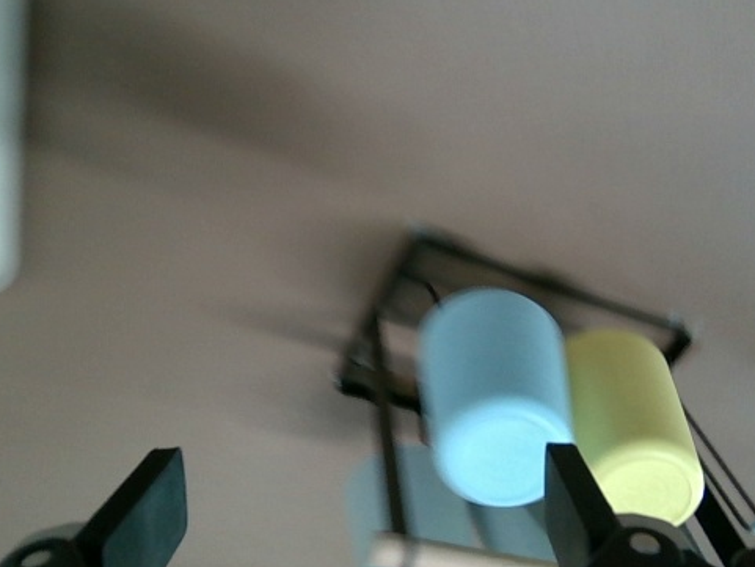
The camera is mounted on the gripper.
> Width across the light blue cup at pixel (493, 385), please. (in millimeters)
About 65 millimeters.
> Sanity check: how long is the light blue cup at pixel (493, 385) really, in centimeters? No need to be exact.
About 10 centimeters.
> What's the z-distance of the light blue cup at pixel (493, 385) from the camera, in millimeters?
About 255 millimeters.
